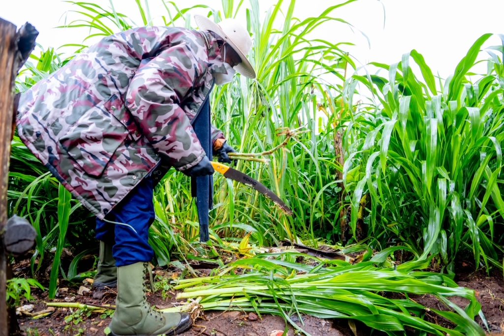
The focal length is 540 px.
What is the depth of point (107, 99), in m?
2.214
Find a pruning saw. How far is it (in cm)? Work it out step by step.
Position in the image: (250, 183)
Edge pixels: (211, 161), (291, 210)
Size in the image = √((291 - 211)² + (210 - 161)²) = 94 px
Real size ≈ 45.9 cm
Distance = focal length · real size / size in the image = 540 · 45.9 / 94 = 263.7 cm
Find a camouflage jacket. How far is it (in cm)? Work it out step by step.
Position in the image: (121, 111)
Edge pixels: (45, 164), (216, 46)
Size in the image = √((216 - 45)² + (164 - 46)²) = 208 px
Real size ≈ 85.2 cm
Distance = focal length · real size / size in the image = 540 · 85.2 / 208 = 221.2 cm
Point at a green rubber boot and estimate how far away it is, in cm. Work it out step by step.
Position in the image: (105, 268)
Edge pixels: (105, 289), (107, 243)
Size in the image = √((107 - 105)² + (289 - 243)²) = 46 px
Real size ≈ 22.1 cm
Distance = focal length · real size / size in the image = 540 · 22.1 / 46 = 259.4 cm
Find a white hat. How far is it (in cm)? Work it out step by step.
Position in the image: (232, 39)
Edge pixels: (200, 15), (255, 77)
Size in the image = √((255 - 200)² + (77 - 15)²) = 83 px
Real size ≈ 39.8 cm
Distance = focal length · real size / size in the image = 540 · 39.8 / 83 = 258.9 cm
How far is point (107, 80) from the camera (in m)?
2.225
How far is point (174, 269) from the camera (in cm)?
285.3
